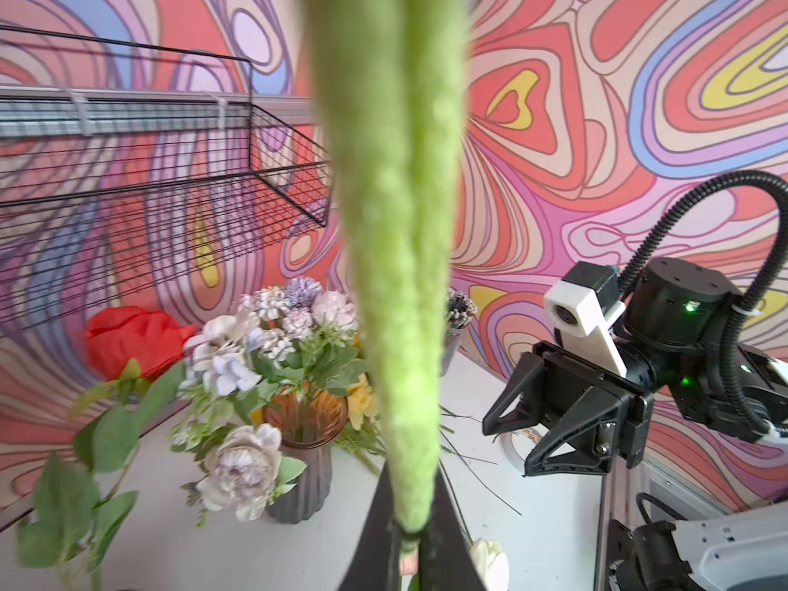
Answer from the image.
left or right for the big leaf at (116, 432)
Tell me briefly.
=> Should be left.
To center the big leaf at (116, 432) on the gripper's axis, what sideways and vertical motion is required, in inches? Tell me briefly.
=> The gripper should go 8.1 inches left and 4.0 inches down.
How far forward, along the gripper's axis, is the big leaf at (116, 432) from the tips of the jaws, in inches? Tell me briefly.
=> About 4.1 inches along the axis.
